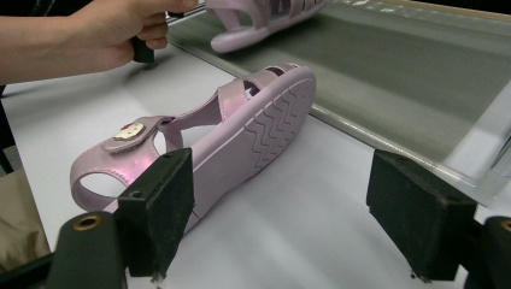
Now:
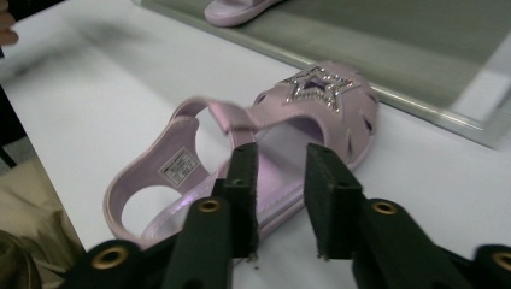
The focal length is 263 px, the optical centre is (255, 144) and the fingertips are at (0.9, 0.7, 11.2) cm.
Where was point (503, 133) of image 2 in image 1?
[495, 193]
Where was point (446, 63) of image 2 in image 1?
[440, 118]
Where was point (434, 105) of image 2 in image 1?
[428, 158]
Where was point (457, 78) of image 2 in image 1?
[450, 134]
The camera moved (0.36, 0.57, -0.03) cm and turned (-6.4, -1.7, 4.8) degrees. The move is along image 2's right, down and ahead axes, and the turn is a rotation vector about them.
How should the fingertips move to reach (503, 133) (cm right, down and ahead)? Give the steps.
Match in image 1: (495, 193)
Lens distortion: small
Without the rotation = (495, 193) rotated by (6.4, 1.7, -4.8) degrees = (509, 143)
Shift in y = 143 − 133 = 10 px
Pixels from centre = 143 − 144 = -1 px
Depth = (focal length × move down − pixels from centre × move ahead) / shift = (263 × 0.57 − (-1) × (-0.03)) / 10 = (149.91 − 0.03) / 10 = 149.88 / 10 = 15.0 cm
Right of the camera ≈ 14.3 cm
Down from the camera ≈ -0.6 cm
From the fingertips = (right, down, depth) − fingertips = (14.3, -0.6, 15.0) − (0.9, 0.7, 11.2) = (13.4, -1.3, 3.8) cm
Would the fingertips close on that exact spot? no
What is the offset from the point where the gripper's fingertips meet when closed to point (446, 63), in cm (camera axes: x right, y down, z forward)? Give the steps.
Match in image 1: (440, 118)
Lens distortion: small
Without the rotation = (440, 118) rotated by (6.4, 1.7, -4.8) degrees = (452, 70)
Shift in y = 70 − 63 = 7 px, too small to triangulate
Depth ≈ 19.9 cm
Right of the camera ≈ 14.7 cm
Down from the camera ≈ -6.2 cm
From the fingertips = (right, down, depth) − fingertips = (14.7, -6.2, 19.9) − (0.9, 0.7, 11.2) = (13.8, -6.9, 8.7) cm
Would the fingertips close on that exact spot? no
